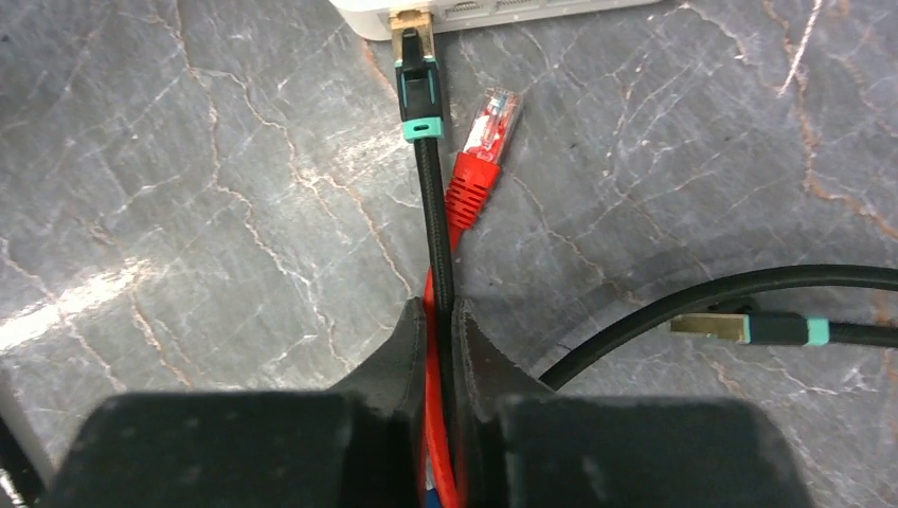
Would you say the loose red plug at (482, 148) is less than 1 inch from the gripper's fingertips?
No.
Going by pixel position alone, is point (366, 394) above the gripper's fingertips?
No.
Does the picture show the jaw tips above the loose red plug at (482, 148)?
No.
